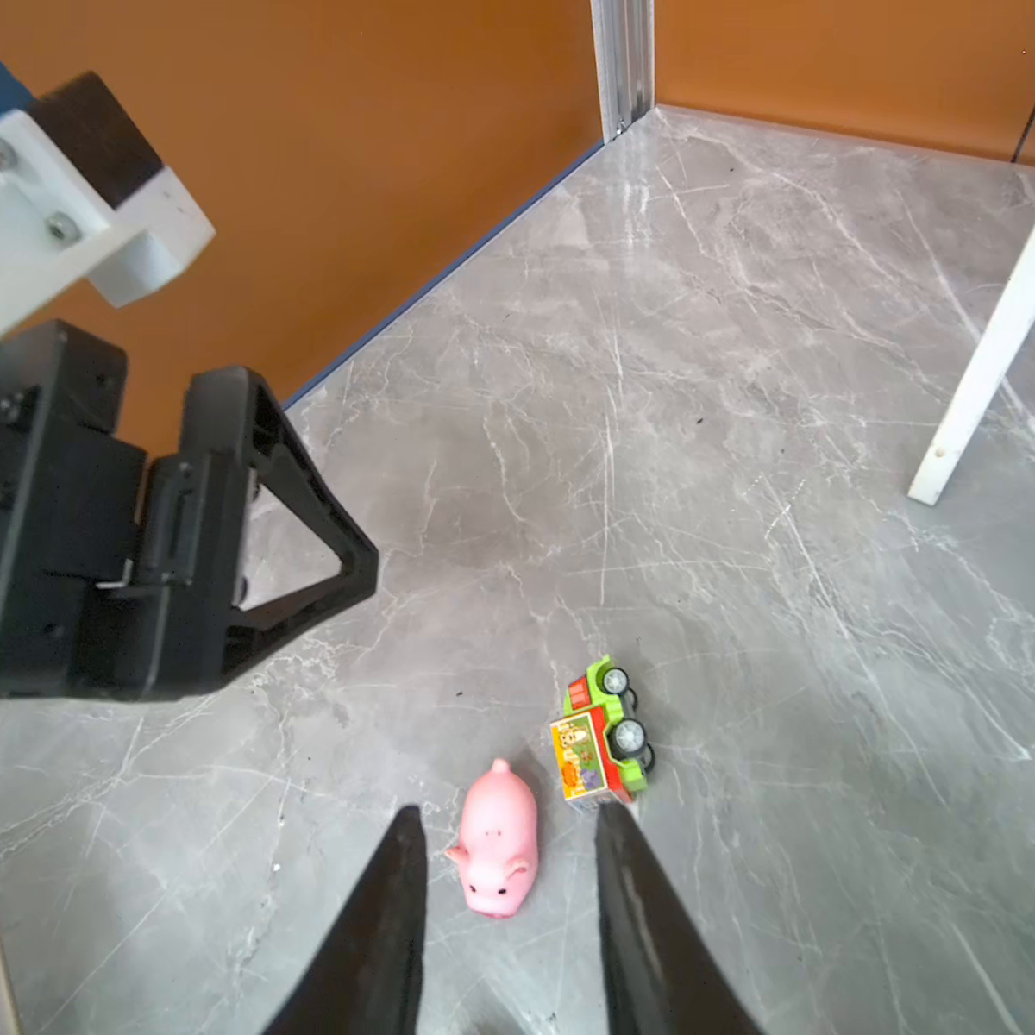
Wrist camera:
**How much is the width of the pink pig at <498, 860> (cm)? Tell me briefly.**
Looks like 3.2 centimetres.

**Work out how far the pink pig at <498, 860> is from the camera's viewpoint. (Unit: cm) Tell me briefly.**
The camera is 21.9 centimetres from the pink pig at <498, 860>.

